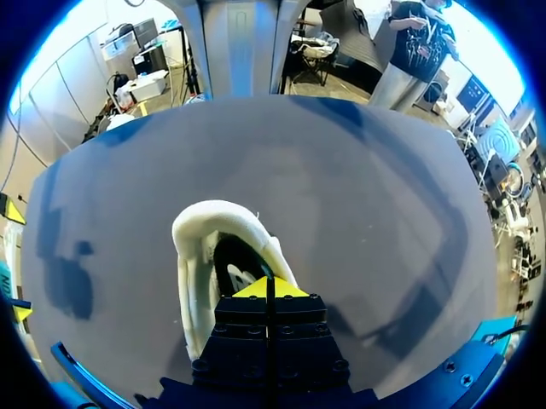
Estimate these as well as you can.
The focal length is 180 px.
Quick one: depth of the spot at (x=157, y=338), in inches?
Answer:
5.4 in
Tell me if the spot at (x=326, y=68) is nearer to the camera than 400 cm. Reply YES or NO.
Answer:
YES
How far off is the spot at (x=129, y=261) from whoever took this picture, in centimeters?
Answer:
16.9 cm
